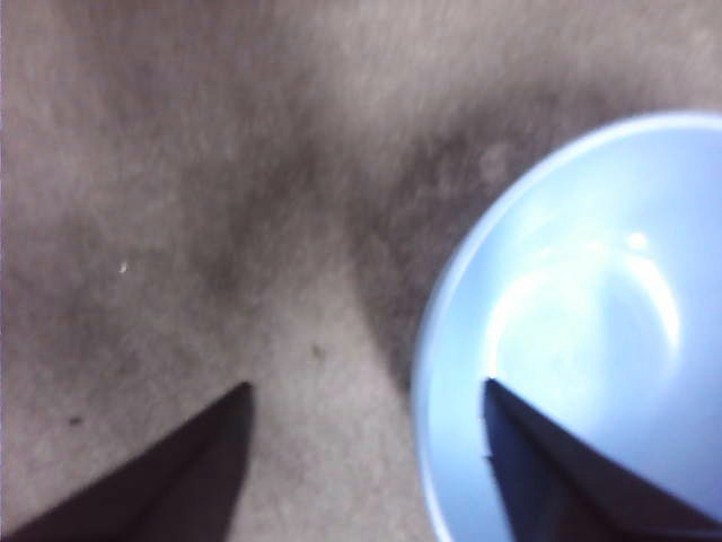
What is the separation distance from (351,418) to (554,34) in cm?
14.4

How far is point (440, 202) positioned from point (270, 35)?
0.074m

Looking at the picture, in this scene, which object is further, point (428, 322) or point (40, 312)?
point (40, 312)

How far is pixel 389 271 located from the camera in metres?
0.166

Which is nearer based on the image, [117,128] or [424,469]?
[424,469]

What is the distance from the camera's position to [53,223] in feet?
0.496

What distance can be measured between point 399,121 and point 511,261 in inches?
2.26

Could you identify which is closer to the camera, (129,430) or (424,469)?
(424,469)

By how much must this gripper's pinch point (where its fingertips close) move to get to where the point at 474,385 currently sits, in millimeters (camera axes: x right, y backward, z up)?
(31, -35, -6)

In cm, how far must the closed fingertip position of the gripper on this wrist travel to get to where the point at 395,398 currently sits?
4.7

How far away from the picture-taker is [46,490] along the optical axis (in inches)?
6.00

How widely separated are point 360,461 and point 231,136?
0.111 m

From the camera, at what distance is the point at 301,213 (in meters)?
0.162

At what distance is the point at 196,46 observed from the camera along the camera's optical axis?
0.512 feet

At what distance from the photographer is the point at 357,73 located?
0.163 metres

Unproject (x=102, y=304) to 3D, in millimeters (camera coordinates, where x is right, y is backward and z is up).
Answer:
(-80, -154, -10)

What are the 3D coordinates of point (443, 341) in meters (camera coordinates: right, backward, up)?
(0.021, -0.144, -0.020)

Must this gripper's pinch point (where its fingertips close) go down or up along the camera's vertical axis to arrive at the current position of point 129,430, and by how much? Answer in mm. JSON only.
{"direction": "down", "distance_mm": 18}

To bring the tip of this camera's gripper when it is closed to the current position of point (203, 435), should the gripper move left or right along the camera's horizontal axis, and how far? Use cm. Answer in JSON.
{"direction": "left", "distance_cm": 3.1}

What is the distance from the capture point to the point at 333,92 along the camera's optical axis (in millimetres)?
162

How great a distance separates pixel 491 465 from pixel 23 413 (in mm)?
134

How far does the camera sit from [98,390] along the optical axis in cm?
15.4

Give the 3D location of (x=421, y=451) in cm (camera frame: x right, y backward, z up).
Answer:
(1.2, -11.9, -4.2)

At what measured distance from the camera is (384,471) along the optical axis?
0.550ft
